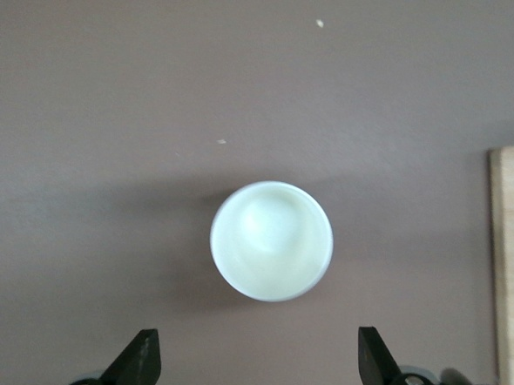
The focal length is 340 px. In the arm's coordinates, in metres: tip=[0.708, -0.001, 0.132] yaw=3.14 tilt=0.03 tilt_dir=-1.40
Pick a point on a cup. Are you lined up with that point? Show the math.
Cup: pixel (271, 241)
Going straight down, the gripper lands at: (263, 297)
Offset right in the image ≈ 0.004 m
Offset up in the image ≈ 0.025 m
Image right, in the arm's axes = (cos(yaw), sin(yaw)) = (cos(3.14), sin(3.14)) = (-1.000, 0.002)
Image up, in the arm's axes = (-sin(yaw), cos(yaw)) = (-0.002, -1.000)
Move = offset right · image right + offset up · image up = 0.004 · (-1.000, 0.002) + 0.025 · (-0.002, -1.000) = (-0.004, -0.025) m
Target = tip + move = (0.708, -0.001) + (-0.004, -0.025) = (0.704, -0.026) m
Distance to move = √((-0.004)² + (-0.025)²) = 0.025 m
Lined up (within 0.02 m)? 0.025 ≥ 0.02, so no
